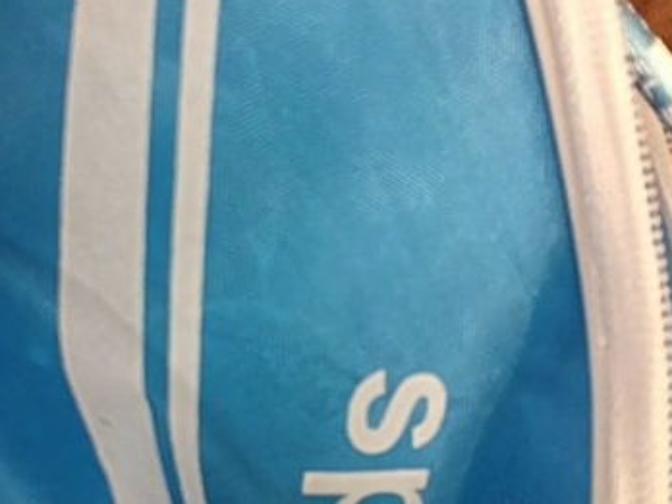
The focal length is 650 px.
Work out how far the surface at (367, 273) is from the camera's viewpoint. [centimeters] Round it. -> 8 centimeters.
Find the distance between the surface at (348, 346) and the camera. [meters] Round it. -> 0.08 meters.
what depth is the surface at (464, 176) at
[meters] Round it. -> 0.09 meters.
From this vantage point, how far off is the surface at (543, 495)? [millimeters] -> 88 millimeters.
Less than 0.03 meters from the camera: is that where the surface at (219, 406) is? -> No.
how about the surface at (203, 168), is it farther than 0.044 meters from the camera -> Yes.
